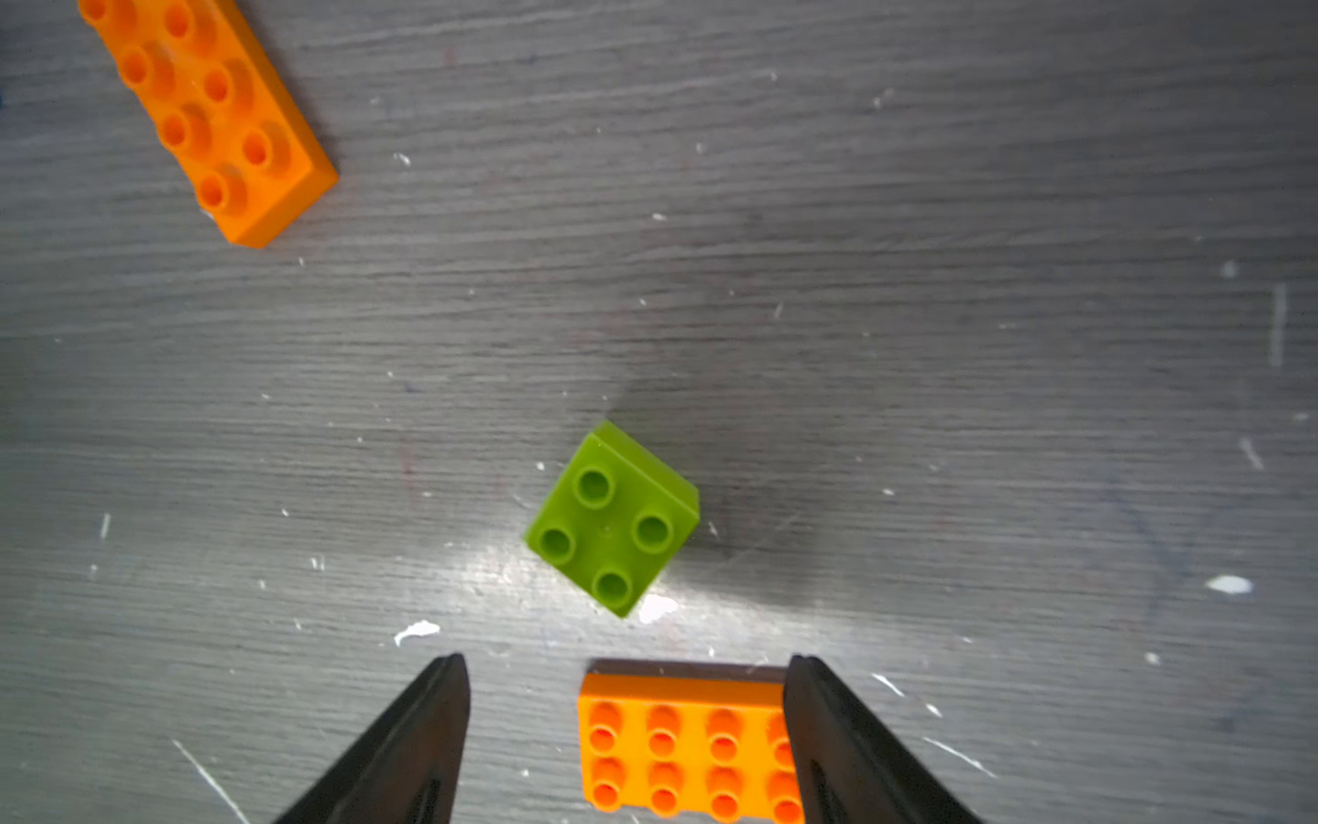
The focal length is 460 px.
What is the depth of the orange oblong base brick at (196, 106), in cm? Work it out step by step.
Actual size ≈ 3.2 cm
Opposite edges: (157, 132), (268, 62)
Apparent size = sqrt((268 - 157)^2 + (132 - 62)^2) = 131 px
Distance from the camera = focal length * actual size / apparent size = 460 * 3.2 / 131 = 11.2 cm
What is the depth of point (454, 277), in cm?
12.2
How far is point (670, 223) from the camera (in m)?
0.112
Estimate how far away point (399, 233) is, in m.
0.123
